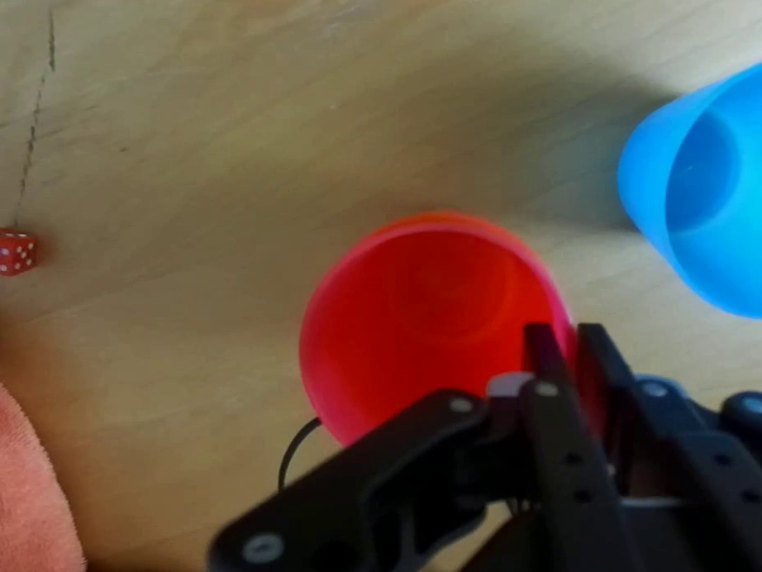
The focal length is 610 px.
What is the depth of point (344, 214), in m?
0.259
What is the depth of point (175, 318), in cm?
27.1
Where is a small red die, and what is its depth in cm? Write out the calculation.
Location: (5, 246)
Opposite edges: (2, 275), (8, 229)
Span in the image = √((8 − 2)² + (275 − 229)²) = 46 px
True span ≈ 1.9 cm
Depth = focal length × true span / span in the image = 610 × 1.9 / 46 = 25.2 cm
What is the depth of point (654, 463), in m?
0.109
